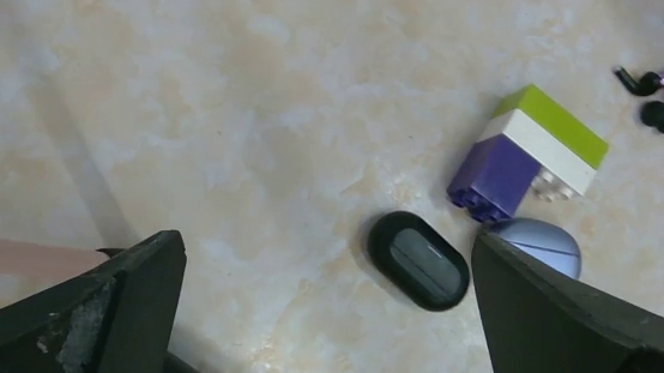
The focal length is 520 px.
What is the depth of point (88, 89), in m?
0.287
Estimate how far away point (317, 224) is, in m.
0.304
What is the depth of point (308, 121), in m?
0.311
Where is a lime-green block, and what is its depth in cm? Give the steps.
Pixel: (532, 101)
Edges: (506, 97), (607, 149)
Size in the image = sqrt((607 - 506)**2 + (149 - 97)**2) = 114 px
Actual size ~ 6.9 cm
Depth = focal length * actual size / size in the image = 520 * 6.9 / 114 = 31.5 cm
